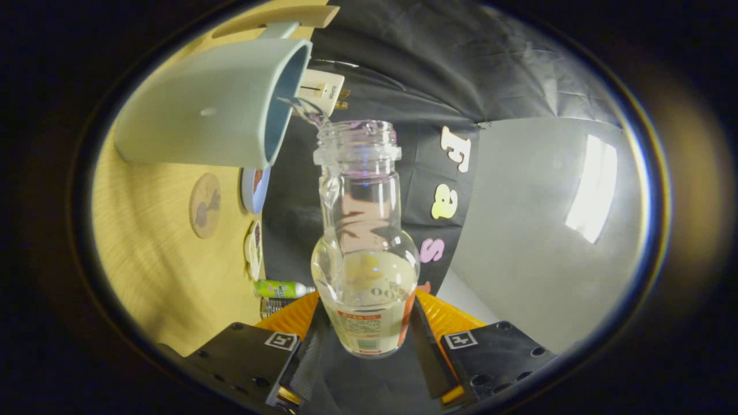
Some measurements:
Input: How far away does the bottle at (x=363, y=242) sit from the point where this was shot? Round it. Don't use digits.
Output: Nine centimetres
